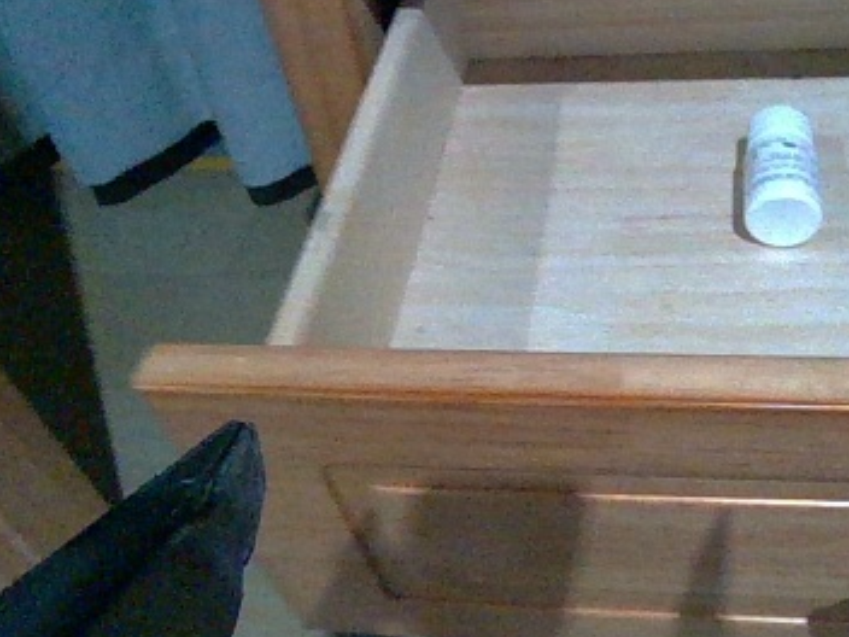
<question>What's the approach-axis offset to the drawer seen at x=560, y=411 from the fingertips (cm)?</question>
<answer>Around 9.1 cm forward.</answer>
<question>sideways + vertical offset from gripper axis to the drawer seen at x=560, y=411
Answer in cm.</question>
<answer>You'd move 0.8 cm to the left and 6.6 cm down.</answer>
